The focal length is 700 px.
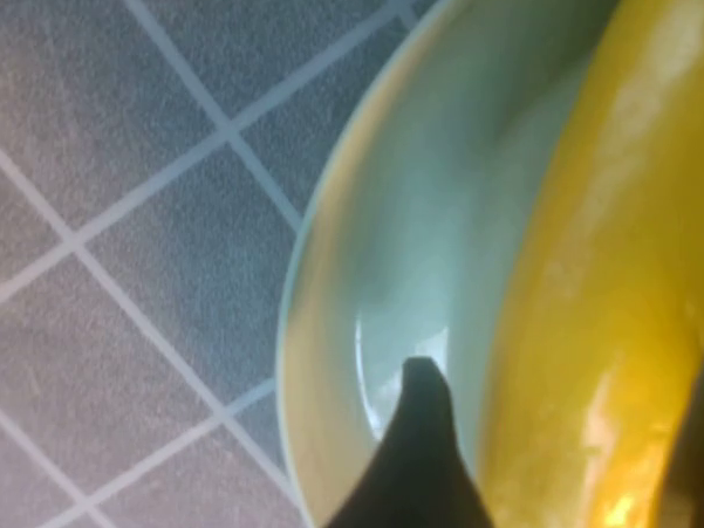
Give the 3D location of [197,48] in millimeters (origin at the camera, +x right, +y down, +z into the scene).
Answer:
(-28, -39, 129)

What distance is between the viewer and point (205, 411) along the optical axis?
0.151 meters

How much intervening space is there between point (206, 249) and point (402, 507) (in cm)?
8.2

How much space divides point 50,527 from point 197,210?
0.079m

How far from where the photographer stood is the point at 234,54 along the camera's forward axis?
130 mm

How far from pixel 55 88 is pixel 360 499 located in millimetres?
95

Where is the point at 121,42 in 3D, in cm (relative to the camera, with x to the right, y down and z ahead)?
(-4.1, -4.0, 12.7)

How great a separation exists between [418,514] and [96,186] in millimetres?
93

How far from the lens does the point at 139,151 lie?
13.4 cm

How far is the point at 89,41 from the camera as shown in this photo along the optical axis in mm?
127

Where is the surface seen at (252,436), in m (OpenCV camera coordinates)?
(-0.022, 0.038, 0.154)

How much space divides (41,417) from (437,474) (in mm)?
100

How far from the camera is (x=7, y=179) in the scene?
0.132 metres

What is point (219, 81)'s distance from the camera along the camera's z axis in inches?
5.18

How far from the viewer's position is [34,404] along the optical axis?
0.145m

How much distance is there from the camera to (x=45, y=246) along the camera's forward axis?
0.136 metres

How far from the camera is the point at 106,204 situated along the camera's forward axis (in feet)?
0.444
